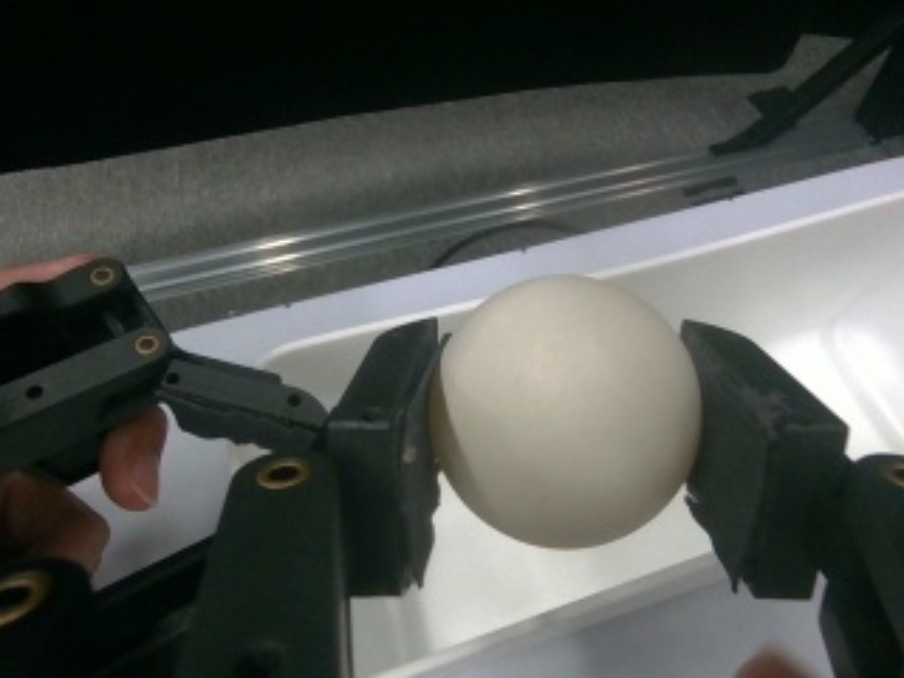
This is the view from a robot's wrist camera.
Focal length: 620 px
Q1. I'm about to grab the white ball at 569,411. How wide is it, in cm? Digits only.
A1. 3.6

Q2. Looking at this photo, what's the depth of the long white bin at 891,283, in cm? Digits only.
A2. 26.5

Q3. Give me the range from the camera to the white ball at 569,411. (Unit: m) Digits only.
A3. 0.079

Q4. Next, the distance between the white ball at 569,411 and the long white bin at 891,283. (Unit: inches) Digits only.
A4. 9.8

